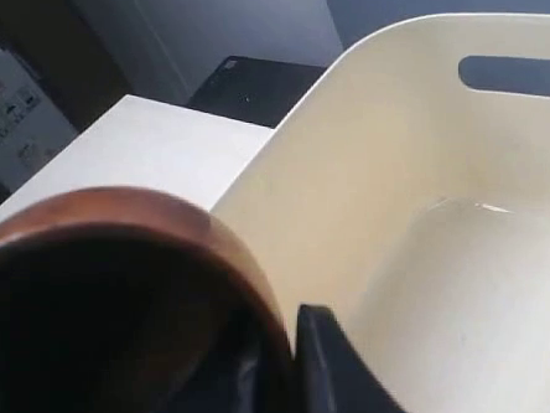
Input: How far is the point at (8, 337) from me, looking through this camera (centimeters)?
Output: 12.4 cm.
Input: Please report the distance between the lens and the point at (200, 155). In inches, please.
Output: 24.2 in.
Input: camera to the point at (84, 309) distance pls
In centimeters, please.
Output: 13.0 cm.
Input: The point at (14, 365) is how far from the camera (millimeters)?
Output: 125 mm.
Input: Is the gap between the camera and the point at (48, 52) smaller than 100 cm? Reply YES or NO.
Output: NO.
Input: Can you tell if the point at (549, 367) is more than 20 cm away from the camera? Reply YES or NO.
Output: YES.
